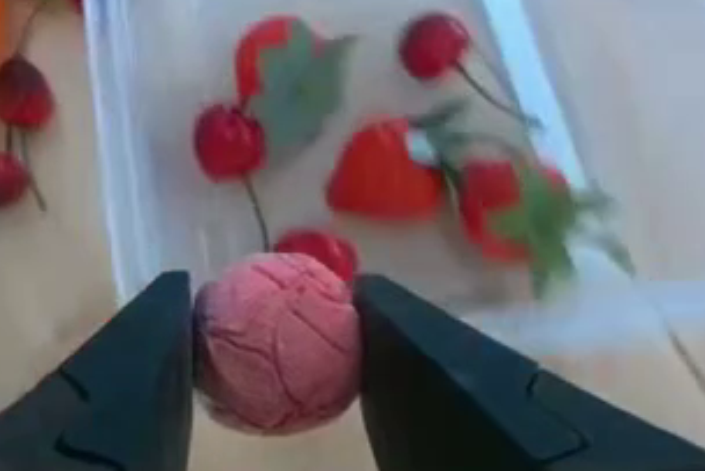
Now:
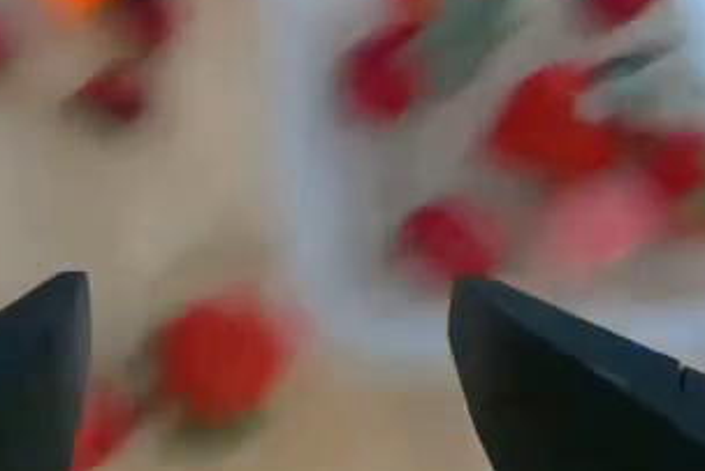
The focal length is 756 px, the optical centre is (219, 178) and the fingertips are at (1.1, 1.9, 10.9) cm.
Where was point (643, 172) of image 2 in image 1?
[461, 209]
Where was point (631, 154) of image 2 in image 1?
[450, 193]
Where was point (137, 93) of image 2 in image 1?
[18, 172]
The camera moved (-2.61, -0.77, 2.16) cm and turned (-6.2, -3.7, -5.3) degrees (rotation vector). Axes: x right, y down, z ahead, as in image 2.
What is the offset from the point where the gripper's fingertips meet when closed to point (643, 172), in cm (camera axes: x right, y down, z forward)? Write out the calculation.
Match in image 1: (461, 209)
Lens distortion: small
Corrected for the turn = (461, 209) rotated by (6.2, 3.7, 5.3) degrees = (516, 152)
Disparity in x = 516 - 643 = -127 px
Pixels from centre = 516 - 219 = 297 px
Depth = (focal length × move right - pixels from centre × move ahead) / disparity = (756 × (-2.61) - 297 × 2.16) / (-127) = (-1973.16 - 641.52) / (-127) = -2614.68 / (-127) = 20.6 cm
Right of the camera ≈ 11.7 cm
Down from the camera ≈ -0.2 cm
From the fingertips = (right, down, depth) - fingertips = (11.7, -0.2, 20.6) - (1.1, 1.9, 10.9) = (10.6, -2.1, 9.7) cm
Would the fingertips close on that exact spot? no
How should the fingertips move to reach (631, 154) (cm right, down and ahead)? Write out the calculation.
Match in image 1: (450, 193)
Lens distortion: small
Corrected for the turn = (450, 193) rotated by (6.2, 3.7, 5.3) degrees = (506, 135)
Disparity in x = 506 - 631 = -125 px
Pixels from centre = 506 - 219 = 287 px
Depth = (focal length × move right - pixels from centre × move ahead) / disparity = (756 × (-2.61) - 287 × 2.16) / (-125) = (-1973.16 - 619.92) / (-125) = -2593.08 / (-125) = 20.7 cm
Right of the camera = (x - centre x) × depth / focal length = (631 - 219) × 20.7 / 756 = 11.3 cm
Down from the camera = (y - centre y) × depth / focal length = (154 - 178) × 20.7 / 756 = -0.7 cm
From the fingertips = (right, down, depth) - fingertips = (11.3, -0.7, 20.7) - (1.1, 1.9, 10.9) = (10.2, -2.6, 9.8) cm
Would the fingertips close on that exact spot? no
